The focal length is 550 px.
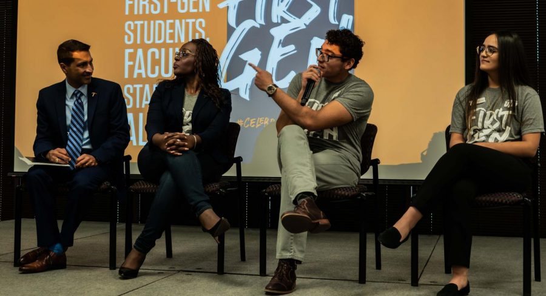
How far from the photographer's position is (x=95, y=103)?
279cm

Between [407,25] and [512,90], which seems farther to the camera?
[407,25]

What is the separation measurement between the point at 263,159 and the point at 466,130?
1.60m

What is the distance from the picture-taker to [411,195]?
3.75 meters

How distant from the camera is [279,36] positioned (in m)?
3.70

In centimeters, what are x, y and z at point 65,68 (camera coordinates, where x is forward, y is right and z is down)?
(279, -105, -40)

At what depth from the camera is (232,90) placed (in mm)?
3797

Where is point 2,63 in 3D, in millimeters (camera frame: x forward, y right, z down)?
(4594, -2248, -702)

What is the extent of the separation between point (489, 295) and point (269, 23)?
2.30 m

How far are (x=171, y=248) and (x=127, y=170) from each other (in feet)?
1.66

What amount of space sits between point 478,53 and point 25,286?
212 cm

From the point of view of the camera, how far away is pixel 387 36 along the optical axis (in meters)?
3.56

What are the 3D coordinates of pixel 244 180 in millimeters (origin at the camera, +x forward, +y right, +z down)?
(3631, -189, 213)

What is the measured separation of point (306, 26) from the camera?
12.0ft

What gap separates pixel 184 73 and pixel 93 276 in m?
1.06

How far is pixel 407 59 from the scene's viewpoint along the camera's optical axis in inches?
139

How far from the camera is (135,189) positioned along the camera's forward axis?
2.62 metres

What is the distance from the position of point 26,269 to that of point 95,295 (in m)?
0.55

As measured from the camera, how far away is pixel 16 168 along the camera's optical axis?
12.8ft

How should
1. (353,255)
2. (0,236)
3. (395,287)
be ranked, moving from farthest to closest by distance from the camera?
(0,236) → (353,255) → (395,287)

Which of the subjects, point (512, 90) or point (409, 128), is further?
point (409, 128)

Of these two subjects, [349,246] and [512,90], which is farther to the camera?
[349,246]

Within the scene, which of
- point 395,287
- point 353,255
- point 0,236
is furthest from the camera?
point 0,236
